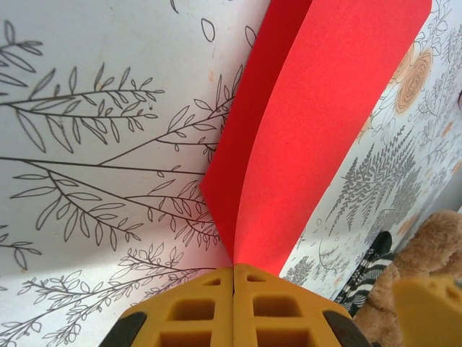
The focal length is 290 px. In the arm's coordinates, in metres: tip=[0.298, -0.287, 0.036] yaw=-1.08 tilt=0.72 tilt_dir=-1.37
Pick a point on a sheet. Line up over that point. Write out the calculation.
Sheet: at (317, 108)
Where the gripper would land: (190, 235)
Offset right in the picture: about 0.061 m
Offset up in the picture: about 0.036 m
Picture right, in the arm's axes = (cos(yaw), sin(yaw)) = (cos(-1.08), sin(-1.08)) = (0.471, -0.882)
Picture up, in the arm's axes = (-sin(yaw), cos(yaw)) = (0.882, 0.471)
Move = offset right * picture right + offset up * picture up = 0.061 * (0.471, -0.882) + 0.036 * (0.882, 0.471) = (0.060, -0.037) m
Target = tip + move = (0.298, -0.287) + (0.060, -0.037) = (0.358, -0.324) m
Distance to move = sqrt(0.060^2 + (-0.037)^2) = 0.070 m
Already lined up (within 0.02 m)? 0.070 >= 0.02, so no
